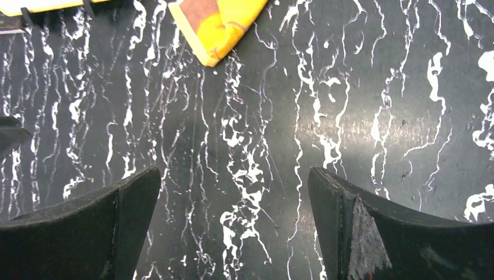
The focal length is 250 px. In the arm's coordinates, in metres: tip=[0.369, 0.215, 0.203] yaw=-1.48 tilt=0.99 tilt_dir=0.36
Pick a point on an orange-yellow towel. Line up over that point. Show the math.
Orange-yellow towel: pixel (213, 21)
Going straight down, the gripper lands at: (292, 163)
Gap right in the picture ≈ -0.105 m
Gap up in the picture ≈ 0.197 m
Picture right, in the arm's axes = (cos(yaw), sin(yaw)) = (cos(-1.48), sin(-1.48)) = (0.091, -0.996)
Picture up, in the arm's axes = (-sin(yaw), cos(yaw)) = (0.996, 0.091)
Move = gap right · picture right + gap up · picture up = -0.105 · (0.091, -0.996) + 0.197 · (0.996, 0.091) = (0.187, 0.123) m
Target = tip + move = (0.369, 0.215) + (0.187, 0.123) = (0.556, 0.338) m
Distance to move = √(0.187² + 0.123²) = 0.224 m
Lined up already (within 0.02 m)? 0.224 ≥ 0.02, so no
